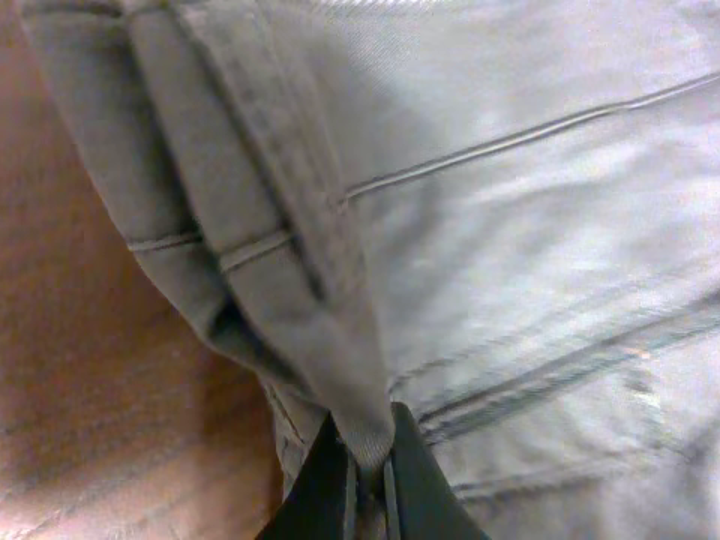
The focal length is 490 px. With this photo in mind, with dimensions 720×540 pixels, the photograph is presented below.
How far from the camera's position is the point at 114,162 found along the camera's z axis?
0.375 feet

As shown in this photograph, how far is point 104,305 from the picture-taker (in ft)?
0.39

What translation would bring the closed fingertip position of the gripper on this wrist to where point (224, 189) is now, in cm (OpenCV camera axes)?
(-3.4, -5.4, 2.3)

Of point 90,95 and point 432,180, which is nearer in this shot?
point 90,95

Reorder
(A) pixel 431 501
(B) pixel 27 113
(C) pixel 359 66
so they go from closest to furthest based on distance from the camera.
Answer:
(A) pixel 431 501 < (B) pixel 27 113 < (C) pixel 359 66

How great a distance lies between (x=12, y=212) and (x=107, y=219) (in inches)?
0.75

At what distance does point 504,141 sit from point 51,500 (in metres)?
0.16

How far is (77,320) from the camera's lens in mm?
115

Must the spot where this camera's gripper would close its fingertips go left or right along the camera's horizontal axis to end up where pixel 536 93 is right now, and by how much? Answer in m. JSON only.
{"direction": "right", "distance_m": 0.061}

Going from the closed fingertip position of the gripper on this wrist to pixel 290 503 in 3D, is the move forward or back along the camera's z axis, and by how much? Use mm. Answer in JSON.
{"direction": "back", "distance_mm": 32}

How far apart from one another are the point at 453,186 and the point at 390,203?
0.02m

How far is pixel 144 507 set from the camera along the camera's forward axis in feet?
0.39

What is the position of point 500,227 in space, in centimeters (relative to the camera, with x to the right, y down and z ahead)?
(4.6, -1.4, 15.9)

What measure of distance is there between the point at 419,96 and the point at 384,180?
2.9 centimetres

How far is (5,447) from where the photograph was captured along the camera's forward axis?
10.7 centimetres

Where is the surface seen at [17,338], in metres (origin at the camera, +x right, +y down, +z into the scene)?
(-0.076, 0.015, 0.109)

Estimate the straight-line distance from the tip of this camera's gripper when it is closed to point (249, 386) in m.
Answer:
0.05

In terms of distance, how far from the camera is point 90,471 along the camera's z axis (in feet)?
0.37

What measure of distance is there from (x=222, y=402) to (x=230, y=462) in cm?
1.6

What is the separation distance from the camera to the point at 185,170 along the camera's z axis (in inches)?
4.55

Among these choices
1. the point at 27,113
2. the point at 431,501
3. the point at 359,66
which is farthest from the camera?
the point at 359,66

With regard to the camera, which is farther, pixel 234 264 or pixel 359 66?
pixel 359 66

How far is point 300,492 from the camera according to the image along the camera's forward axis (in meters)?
0.07

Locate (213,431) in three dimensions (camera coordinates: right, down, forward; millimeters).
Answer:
(-38, 42, 128)

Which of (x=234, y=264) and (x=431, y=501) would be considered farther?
(x=234, y=264)

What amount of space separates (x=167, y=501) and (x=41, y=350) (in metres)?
0.05

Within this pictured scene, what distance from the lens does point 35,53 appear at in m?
0.11
